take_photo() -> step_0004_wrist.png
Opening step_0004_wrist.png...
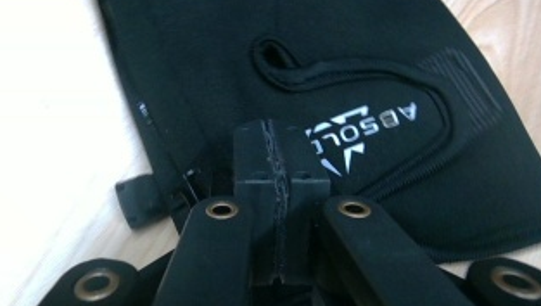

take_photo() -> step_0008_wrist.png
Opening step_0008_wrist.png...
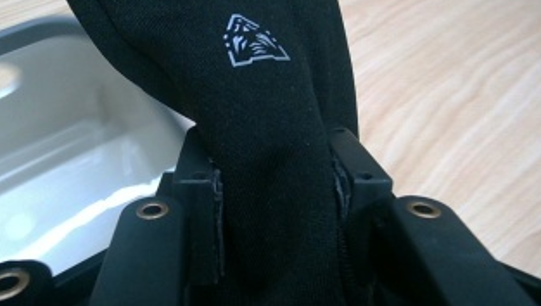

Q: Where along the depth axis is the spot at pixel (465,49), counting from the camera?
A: 378 millimeters
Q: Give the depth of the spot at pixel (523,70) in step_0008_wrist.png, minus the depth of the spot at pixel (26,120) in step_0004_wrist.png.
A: 271 millimeters
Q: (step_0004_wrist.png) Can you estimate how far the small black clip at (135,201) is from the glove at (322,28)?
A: 83 millimeters
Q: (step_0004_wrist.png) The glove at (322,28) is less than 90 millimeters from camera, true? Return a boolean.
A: False
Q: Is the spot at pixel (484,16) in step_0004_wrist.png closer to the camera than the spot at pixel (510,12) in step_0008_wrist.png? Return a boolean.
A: True
